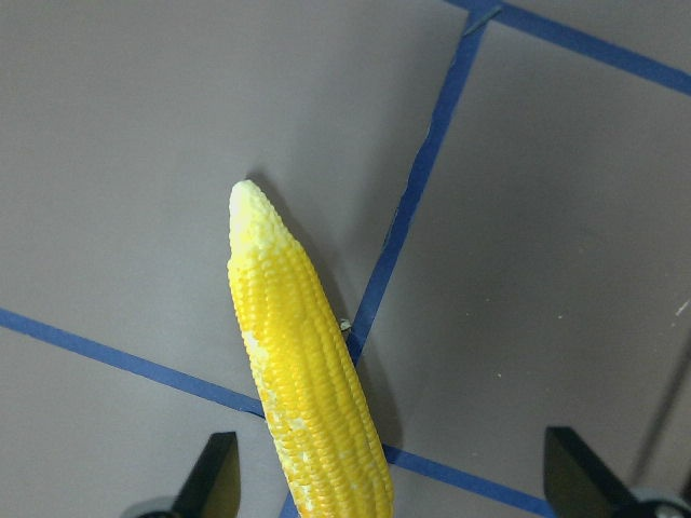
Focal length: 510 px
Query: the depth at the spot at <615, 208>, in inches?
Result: 10.8 inches.
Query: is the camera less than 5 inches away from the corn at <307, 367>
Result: No
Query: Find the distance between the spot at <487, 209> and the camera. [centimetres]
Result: Looks like 27.3 centimetres.
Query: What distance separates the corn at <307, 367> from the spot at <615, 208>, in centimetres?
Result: It's about 18.5 centimetres.
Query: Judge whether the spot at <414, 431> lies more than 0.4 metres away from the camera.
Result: No
